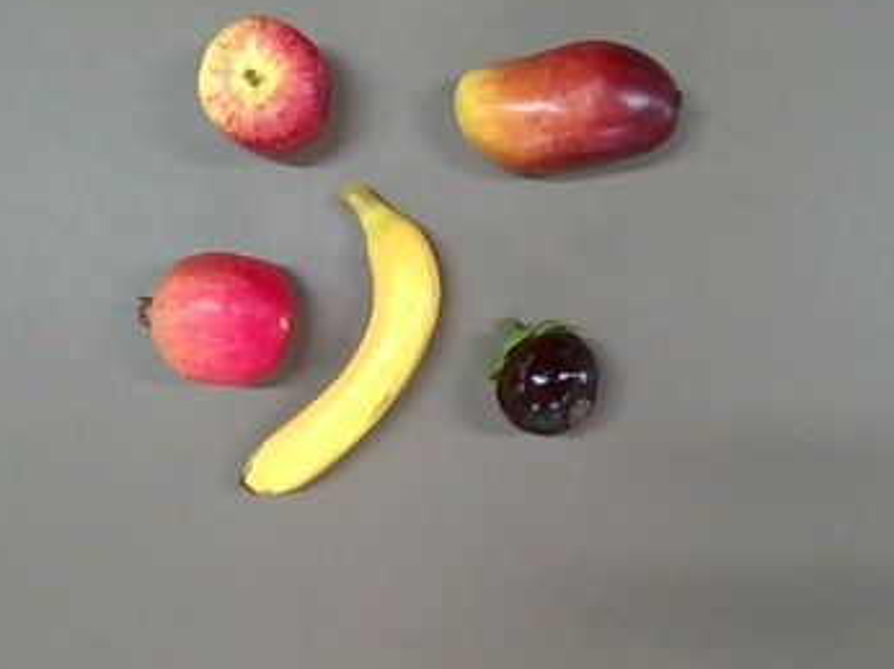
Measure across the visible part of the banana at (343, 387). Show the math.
Actual size ≈ 16.4 cm
Endpoints: (311, 482), (403, 216)
Size in pixels = √((403 - 311)² + (482 - 216)²) = 281 px
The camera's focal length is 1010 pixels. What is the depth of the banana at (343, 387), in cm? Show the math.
Depth = focal length · actual size / size in pixels = 1010 · 16.4 / 281 = 58.9 cm
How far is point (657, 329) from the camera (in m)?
0.599
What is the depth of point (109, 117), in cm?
59.8
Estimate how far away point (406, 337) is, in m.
0.571
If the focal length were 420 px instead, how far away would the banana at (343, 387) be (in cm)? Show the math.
Depth = focal length · actual size / size in pixels = 420 · 16.4 / 281 = 24.5 cm
